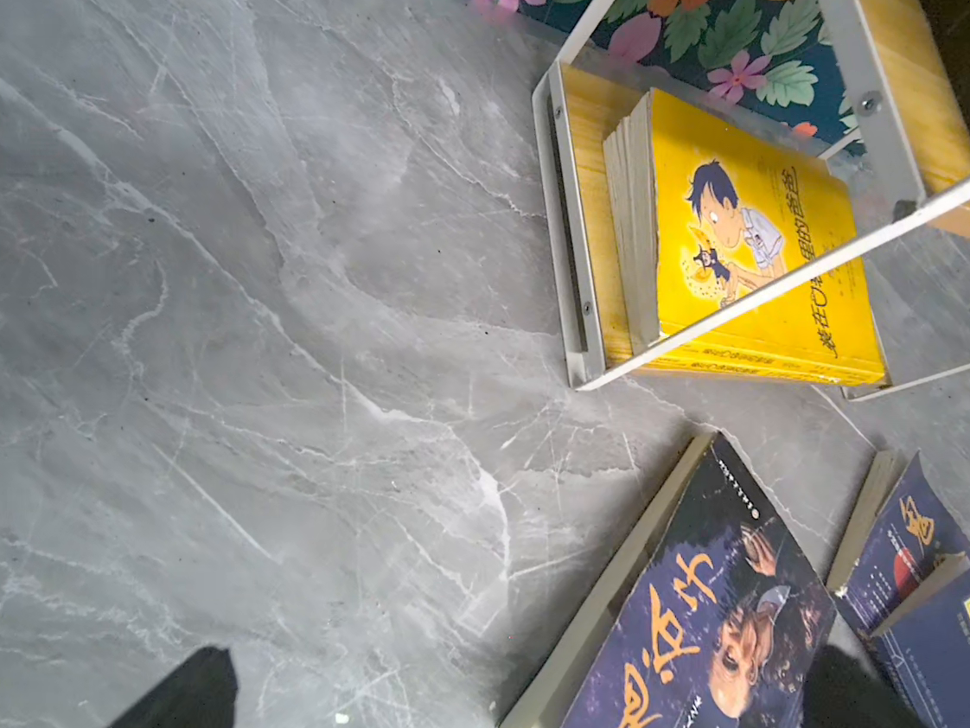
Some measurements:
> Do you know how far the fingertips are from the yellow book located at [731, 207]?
Distance is 33.5 centimeters.
